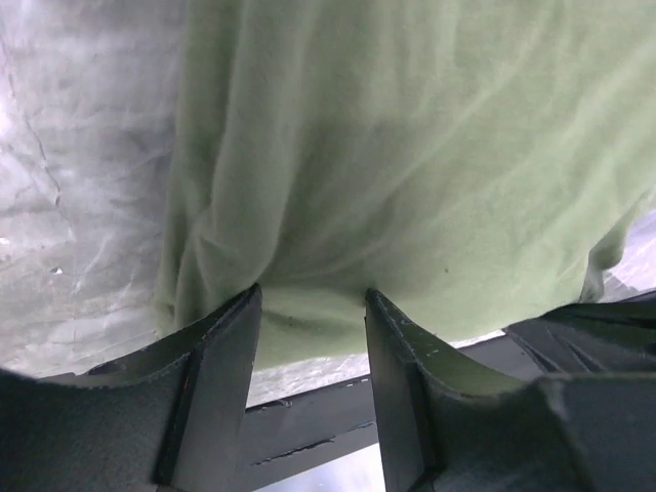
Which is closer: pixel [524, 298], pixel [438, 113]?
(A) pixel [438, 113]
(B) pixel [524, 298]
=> A
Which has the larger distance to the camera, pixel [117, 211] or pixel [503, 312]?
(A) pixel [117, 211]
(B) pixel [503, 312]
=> B
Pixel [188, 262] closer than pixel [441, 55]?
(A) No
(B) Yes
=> A
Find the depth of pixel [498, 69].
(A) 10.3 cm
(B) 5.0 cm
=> A
